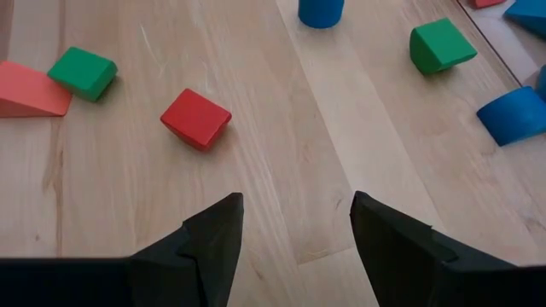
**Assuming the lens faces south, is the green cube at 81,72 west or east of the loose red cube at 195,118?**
east

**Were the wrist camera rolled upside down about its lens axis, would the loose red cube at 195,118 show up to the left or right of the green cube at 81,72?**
left

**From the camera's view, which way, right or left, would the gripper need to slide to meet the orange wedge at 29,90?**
left

